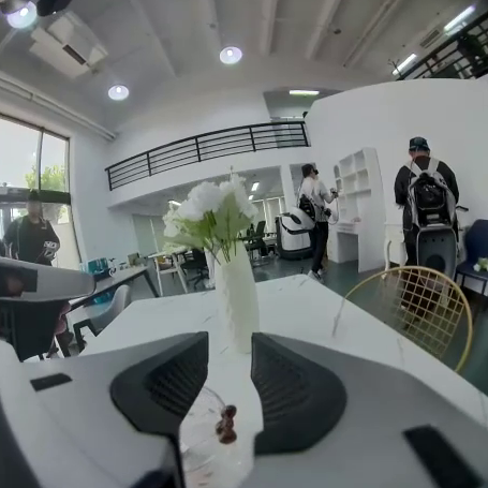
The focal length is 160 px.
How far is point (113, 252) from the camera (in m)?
4.243
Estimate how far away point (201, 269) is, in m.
3.024
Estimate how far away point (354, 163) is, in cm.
202.5
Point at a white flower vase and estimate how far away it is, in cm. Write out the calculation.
Position in the image: (236, 289)
Edges: (218, 302), (257, 294)
Apparent size = √((257 − 218)² + (302 − 294)²) = 40 px
Actual size ≈ 6.8 cm
Distance = focal length × actual size / apparent size = 160 × 6.8 / 40 = 27.2 cm
